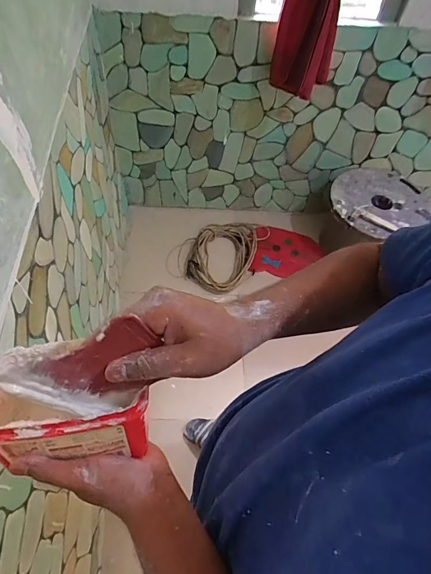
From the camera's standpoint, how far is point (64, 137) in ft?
2.917

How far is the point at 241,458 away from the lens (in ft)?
1.113

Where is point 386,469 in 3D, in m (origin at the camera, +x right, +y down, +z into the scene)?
(0.094, 0.101, 0.200)

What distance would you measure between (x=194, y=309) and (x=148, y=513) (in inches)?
7.36

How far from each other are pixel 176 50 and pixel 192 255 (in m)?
0.896

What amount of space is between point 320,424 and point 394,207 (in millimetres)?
1816

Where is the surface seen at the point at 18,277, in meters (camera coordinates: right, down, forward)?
(-0.337, -0.017, 0.592)

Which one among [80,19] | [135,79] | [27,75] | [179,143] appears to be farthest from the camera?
[179,143]

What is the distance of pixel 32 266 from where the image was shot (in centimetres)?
65.7

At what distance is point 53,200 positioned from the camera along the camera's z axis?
77.7 centimetres

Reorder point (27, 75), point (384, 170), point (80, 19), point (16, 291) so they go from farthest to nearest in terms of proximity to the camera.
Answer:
1. point (384, 170)
2. point (80, 19)
3. point (27, 75)
4. point (16, 291)

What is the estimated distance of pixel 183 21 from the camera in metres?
1.226

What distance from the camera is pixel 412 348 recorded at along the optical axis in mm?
230

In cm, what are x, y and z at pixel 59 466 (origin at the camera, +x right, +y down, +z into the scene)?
(-13.8, 15.9, 30.8)

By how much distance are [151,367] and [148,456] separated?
0.445 feet

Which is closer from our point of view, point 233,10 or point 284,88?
point 233,10

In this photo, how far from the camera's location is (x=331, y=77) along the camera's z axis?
5.010 ft

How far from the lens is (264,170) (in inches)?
75.31

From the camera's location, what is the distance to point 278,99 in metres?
1.549

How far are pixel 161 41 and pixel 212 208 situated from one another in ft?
3.122

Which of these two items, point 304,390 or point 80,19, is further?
point 80,19

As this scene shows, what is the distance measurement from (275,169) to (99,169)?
99.0 cm

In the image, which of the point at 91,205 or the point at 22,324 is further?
the point at 91,205
